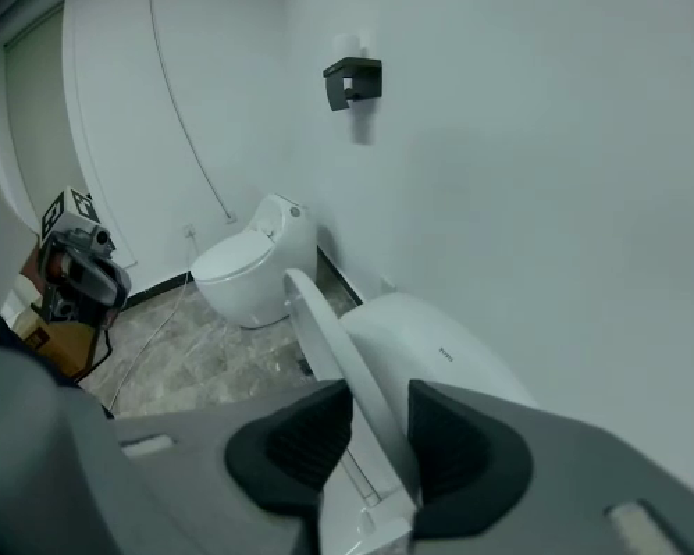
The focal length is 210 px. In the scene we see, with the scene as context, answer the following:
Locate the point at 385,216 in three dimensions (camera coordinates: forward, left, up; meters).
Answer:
(0.684, -0.129, 0.209)

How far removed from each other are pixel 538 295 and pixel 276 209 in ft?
3.59

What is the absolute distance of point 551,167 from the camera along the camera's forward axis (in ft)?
0.67

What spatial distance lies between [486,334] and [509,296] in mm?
141

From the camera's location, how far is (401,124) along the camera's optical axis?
459 millimetres

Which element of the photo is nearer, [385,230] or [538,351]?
[538,351]

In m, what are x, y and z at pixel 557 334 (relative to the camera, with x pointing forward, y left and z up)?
(0.268, -0.386, -0.112)

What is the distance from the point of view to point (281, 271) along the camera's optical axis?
3.396ft

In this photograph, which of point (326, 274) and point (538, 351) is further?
point (326, 274)

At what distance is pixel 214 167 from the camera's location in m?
1.29

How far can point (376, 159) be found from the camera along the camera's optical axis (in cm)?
61.4

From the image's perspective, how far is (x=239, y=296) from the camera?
97.5cm

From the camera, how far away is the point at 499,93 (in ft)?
0.73

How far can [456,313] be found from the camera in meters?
0.52

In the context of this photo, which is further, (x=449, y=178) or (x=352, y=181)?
(x=352, y=181)

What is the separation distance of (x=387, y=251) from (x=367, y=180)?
267mm

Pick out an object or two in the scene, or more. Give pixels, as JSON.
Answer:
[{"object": "lid", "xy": [327, 338]}]

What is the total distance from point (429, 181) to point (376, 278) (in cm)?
53.3
